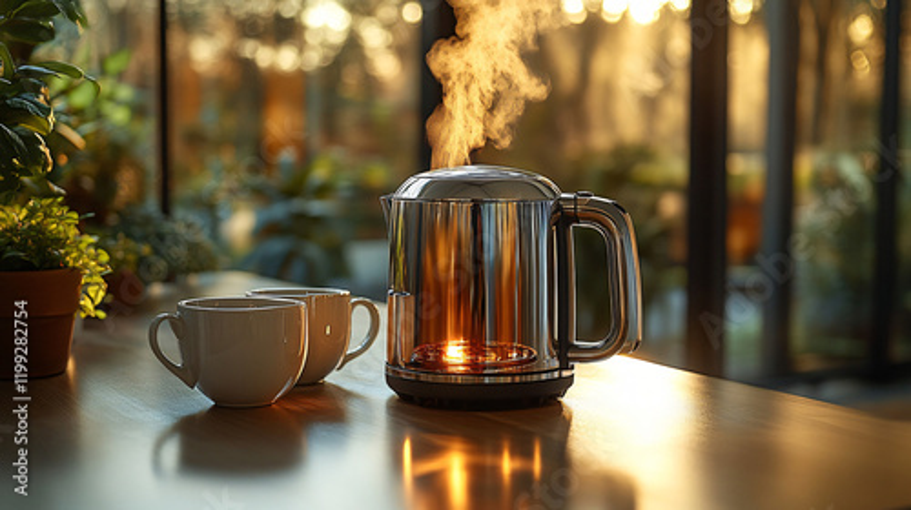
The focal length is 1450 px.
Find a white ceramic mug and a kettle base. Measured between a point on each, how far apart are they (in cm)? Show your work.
White ceramic mug: pixel (237, 346), depth ≈ 118.2 cm
Kettle base: pixel (480, 394), depth ≈ 118.7 cm
Gap in the image plane ≈ 20.1 cm
Depth gap = 118.7 − 118.2 = 0.5 cm
Distance = √(gap in the image plane² + depth gap²) = √(20.1² + 0.5²) = 20.1 cm
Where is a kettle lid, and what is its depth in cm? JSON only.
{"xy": [478, 184], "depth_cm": 118.9}
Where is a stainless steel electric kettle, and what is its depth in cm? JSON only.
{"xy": [498, 286], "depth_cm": 118.7}
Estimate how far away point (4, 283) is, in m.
1.299
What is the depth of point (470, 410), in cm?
119.7
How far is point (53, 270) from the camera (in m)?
1.316
